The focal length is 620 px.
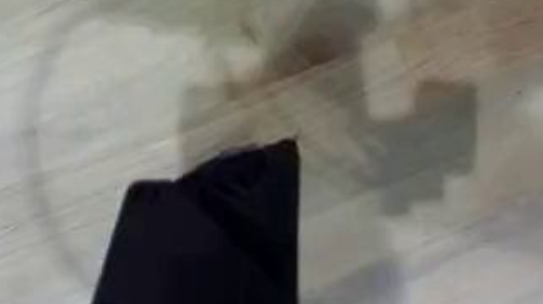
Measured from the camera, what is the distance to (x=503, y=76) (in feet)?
1.33

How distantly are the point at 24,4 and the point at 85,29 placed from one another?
0.04 m

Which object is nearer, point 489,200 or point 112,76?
point 112,76

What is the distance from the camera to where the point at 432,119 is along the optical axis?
0.41 meters

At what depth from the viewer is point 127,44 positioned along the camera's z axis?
386 mm

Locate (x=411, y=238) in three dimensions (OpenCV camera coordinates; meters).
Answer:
(0.095, 0.058, 0.416)

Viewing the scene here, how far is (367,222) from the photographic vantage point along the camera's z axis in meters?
0.41

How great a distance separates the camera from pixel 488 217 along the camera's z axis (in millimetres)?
418

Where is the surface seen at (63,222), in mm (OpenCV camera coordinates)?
(-131, 44, 399)

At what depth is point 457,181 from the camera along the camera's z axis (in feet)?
1.35

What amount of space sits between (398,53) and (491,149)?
0.09 metres

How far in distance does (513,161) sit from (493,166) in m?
0.01

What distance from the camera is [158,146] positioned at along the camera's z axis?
0.40 m

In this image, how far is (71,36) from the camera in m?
0.38

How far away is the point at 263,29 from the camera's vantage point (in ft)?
1.28

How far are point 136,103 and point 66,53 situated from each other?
0.171 ft

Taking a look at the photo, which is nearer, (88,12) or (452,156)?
(88,12)

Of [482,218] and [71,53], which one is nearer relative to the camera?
[71,53]

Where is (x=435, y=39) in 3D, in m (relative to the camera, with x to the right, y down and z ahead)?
(0.108, -0.074, 0.398)

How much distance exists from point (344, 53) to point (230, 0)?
0.08 m

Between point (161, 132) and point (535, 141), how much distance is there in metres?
0.25
